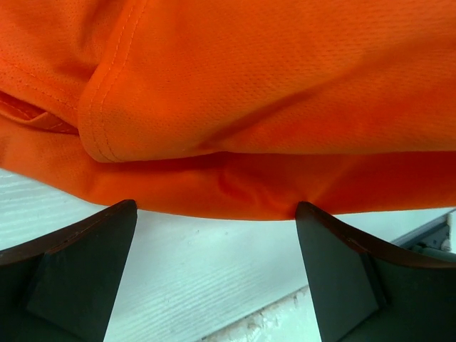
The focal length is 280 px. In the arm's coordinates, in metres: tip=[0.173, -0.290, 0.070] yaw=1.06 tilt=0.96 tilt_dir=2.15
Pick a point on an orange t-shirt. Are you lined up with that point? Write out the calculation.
Orange t-shirt: at (216, 108)
Spot straight below the gripper: (208, 205)
Offset right in the image ≈ -0.028 m (measured parallel to the ground, though from here the point appears right of the landing spot)
Offset up in the image ≈ 0.043 m
Image right, in the arm's axes = (cos(yaw), sin(yaw)) = (cos(1.06), sin(1.06)) = (0.489, 0.872)
Image up, in the arm's axes = (-sin(yaw), cos(yaw)) = (-0.872, 0.489)
Move = offset right × image right + offset up × image up = -0.028 × (0.489, 0.872) + 0.043 × (-0.872, 0.489) = (-0.051, -0.003) m
New position = tip + move = (0.173, -0.290) + (-0.051, -0.003) = (0.122, -0.293) m
Distance to move = √((-0.051)² + (-0.003)²) = 0.051 m
Lined up (within 0.02 m)? 0.051 ≥ 0.02, so no
